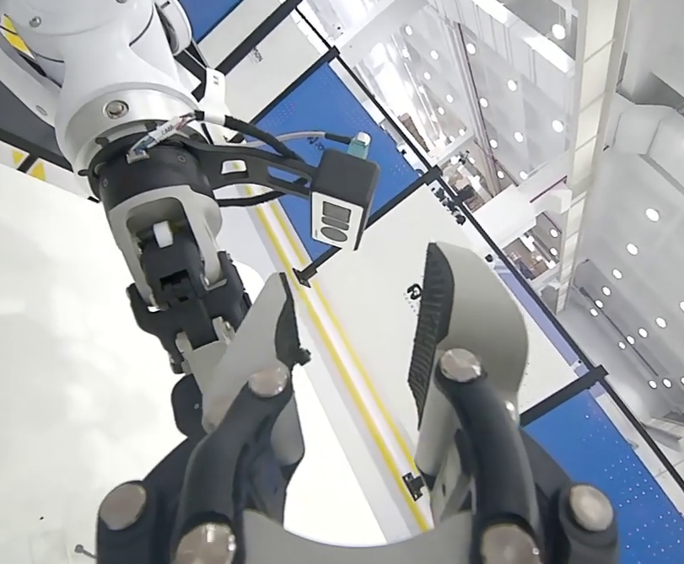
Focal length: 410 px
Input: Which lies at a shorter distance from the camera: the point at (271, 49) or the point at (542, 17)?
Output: The point at (271, 49)
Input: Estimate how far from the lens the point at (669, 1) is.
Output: ~7 feet
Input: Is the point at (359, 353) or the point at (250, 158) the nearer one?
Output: The point at (250, 158)
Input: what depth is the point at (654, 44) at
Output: ~8 feet
